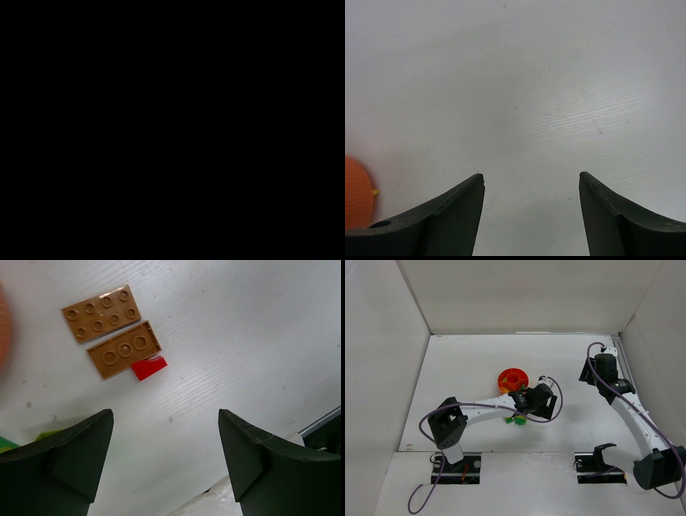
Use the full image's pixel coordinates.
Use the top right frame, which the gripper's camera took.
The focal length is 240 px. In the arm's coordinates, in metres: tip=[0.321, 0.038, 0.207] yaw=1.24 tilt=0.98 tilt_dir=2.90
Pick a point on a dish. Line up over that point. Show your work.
Dish: at (357, 192)
Spot straight below the gripper: (553, 174)
Error right in the image: about -0.259 m
Error up in the image: about -0.024 m
Image right, in the arm's axes = (cos(yaw), sin(yaw)) = (cos(1.24), sin(1.24)) = (0.325, 0.946)
Image up, in the arm's axes = (-sin(yaw), cos(yaw)) = (-0.946, 0.325)
Move = error right * image right + error up * image up = -0.259 * (0.325, 0.946) + (-0.024) * (-0.946, 0.325) = (-0.061, -0.253) m
Goal = tip + move = (0.321, 0.038) + (-0.061, -0.253) = (0.260, -0.215) m
Length of the move = sqrt((-0.061)^2 + (-0.253)^2) = 0.260 m
Lined up before moving (within 0.02 m)? 0.260 >= 0.02, so no
